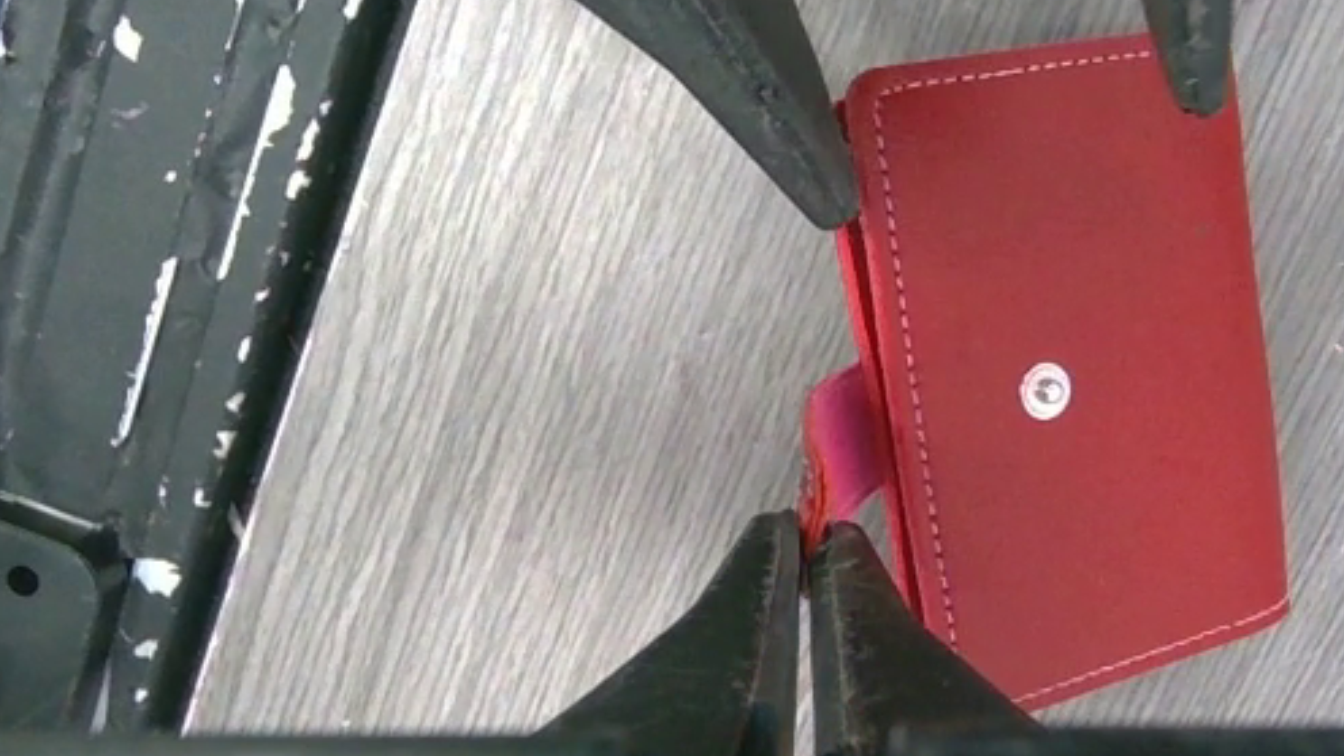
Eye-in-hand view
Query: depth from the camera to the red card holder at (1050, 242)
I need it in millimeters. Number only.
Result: 181
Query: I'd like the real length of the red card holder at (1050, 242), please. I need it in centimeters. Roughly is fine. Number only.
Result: 10
